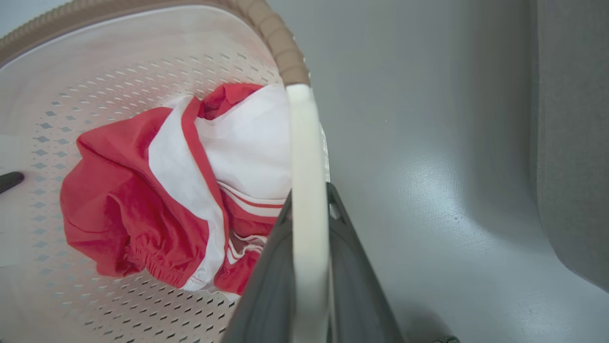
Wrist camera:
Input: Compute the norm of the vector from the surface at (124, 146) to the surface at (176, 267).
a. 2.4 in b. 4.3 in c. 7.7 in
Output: b.
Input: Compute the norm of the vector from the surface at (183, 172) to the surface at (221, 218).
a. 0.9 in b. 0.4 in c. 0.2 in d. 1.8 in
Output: d.
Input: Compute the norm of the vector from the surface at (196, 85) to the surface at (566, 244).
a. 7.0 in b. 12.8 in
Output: b.
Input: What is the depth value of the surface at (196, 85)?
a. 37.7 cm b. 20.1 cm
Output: b.
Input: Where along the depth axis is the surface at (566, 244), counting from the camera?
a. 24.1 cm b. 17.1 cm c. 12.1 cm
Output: b.
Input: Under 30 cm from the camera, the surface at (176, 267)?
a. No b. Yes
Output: b.
